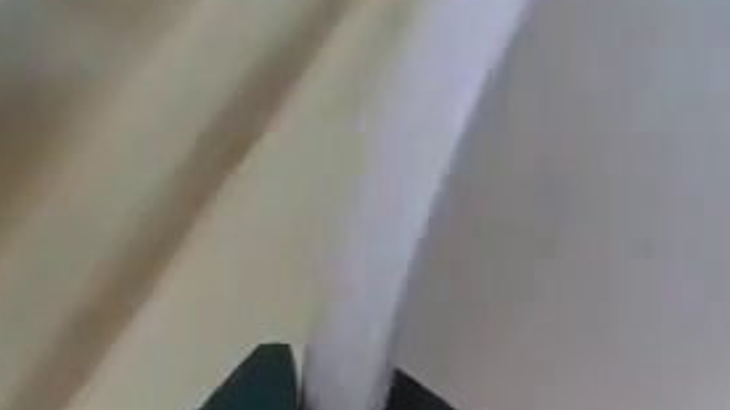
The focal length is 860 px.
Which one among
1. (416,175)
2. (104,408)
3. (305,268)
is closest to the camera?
(416,175)

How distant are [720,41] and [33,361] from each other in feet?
0.603

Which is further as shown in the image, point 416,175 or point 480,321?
point 480,321

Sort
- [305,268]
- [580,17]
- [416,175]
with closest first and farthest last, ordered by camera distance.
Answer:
[416,175] → [580,17] → [305,268]

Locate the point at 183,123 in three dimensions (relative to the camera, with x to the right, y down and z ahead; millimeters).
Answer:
(-56, -25, 258)

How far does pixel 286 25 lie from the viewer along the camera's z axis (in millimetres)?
280

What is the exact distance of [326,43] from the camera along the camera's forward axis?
0.288m

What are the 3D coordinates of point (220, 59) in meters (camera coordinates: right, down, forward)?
(-0.046, -0.045, 0.265)

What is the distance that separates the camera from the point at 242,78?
270 mm

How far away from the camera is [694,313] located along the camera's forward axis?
0.578ft

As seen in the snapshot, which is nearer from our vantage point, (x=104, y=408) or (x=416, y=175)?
(x=416, y=175)

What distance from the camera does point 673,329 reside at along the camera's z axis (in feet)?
0.565

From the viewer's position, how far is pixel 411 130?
3.38 inches

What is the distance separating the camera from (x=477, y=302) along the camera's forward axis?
0.129 meters

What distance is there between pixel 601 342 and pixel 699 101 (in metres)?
0.045

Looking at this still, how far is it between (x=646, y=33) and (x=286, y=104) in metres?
0.154

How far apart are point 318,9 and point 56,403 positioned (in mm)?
151

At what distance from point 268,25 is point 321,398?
209 millimetres

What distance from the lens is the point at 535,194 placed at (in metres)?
0.135

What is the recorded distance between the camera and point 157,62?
0.830ft

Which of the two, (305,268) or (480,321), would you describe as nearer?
(480,321)

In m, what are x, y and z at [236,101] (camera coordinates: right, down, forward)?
(-0.041, -0.032, 0.268)
